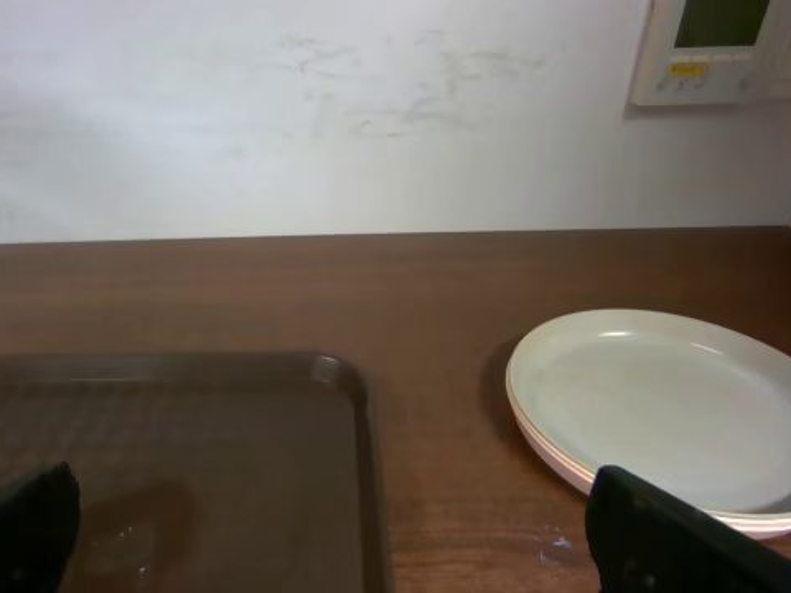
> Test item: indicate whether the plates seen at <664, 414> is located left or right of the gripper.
right
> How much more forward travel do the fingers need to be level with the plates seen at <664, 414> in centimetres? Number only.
20.6
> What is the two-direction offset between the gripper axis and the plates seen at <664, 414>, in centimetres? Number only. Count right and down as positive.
[21.2, 13.9]
